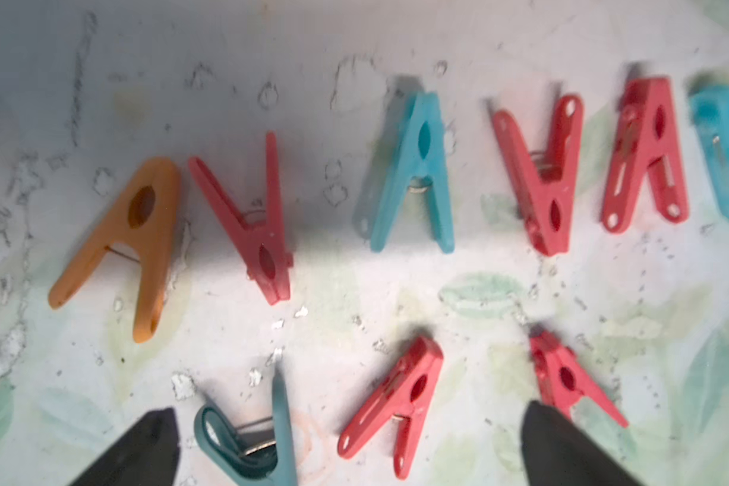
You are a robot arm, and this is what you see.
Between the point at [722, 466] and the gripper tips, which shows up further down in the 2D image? The point at [722, 466].
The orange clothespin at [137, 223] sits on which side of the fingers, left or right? left
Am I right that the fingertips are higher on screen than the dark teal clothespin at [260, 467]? Yep.
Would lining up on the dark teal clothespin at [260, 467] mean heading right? Nope.
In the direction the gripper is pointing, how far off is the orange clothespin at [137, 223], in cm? 5.0
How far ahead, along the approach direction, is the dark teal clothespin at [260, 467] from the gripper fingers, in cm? 3.1
